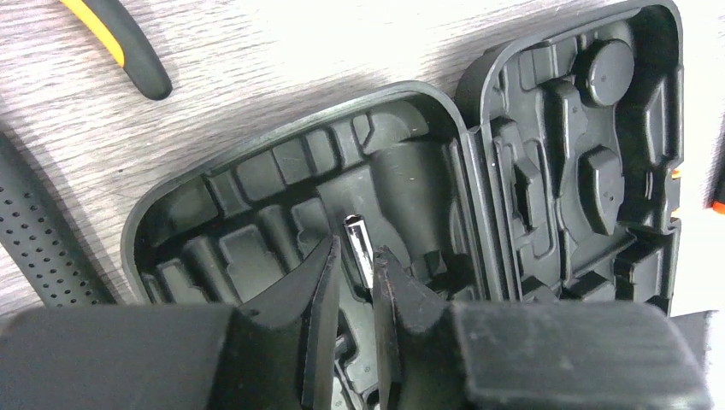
Input: Should you shift left or right to be lined up with the screwdriver at (104, 16)?
Output: Left.
Input: On which side, left or right, of the fingers is the tool kit at (509, 183)?
Output: Right.
Input: From the tips of the fingers, how far forward along the approach axis is the tool kit at (509, 183)?
Output: 47 millimetres.
